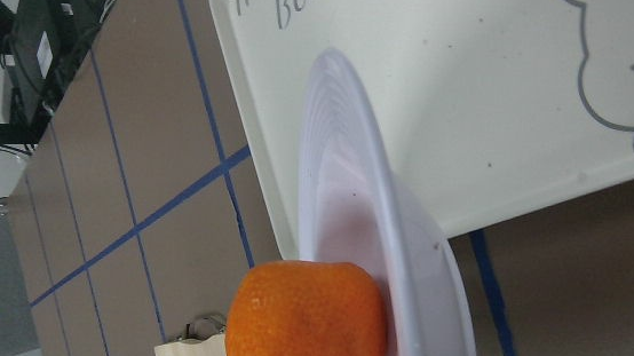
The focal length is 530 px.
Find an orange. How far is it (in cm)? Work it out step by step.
Position in the image: (306, 323)
Endpoints: (226, 339), (385, 339)
Apparent size = 385 - 226 = 159 px
Actual size ≈ 5.6 cm
Distance from the camera = focal length * actual size / apparent size = 530 * 5.6 / 159 = 18.7 cm
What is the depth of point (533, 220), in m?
0.267
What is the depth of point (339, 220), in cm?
24.0
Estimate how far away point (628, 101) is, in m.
0.225
